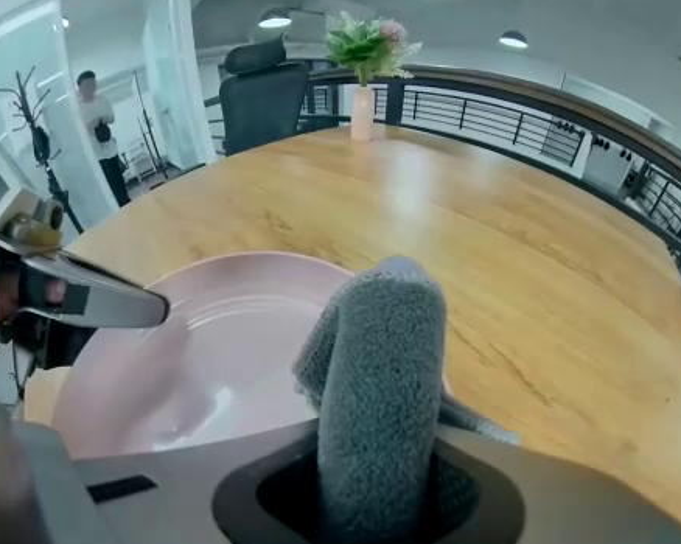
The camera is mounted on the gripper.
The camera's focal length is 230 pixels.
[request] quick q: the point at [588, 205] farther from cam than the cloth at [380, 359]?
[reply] yes
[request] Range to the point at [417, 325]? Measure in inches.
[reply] 2.6 inches
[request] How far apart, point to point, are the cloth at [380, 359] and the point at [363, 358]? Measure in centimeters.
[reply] 0.5 centimeters
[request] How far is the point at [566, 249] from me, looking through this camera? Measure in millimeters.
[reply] 225 millimeters
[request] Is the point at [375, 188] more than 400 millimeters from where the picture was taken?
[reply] no
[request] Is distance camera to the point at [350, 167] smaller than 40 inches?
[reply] yes
